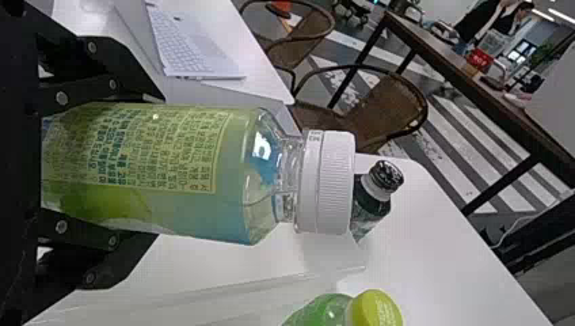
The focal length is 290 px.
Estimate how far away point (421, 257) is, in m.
0.46
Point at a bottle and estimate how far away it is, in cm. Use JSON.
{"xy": [168, 174], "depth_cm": 10.7}
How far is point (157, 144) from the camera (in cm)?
11.0
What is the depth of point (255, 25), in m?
3.50
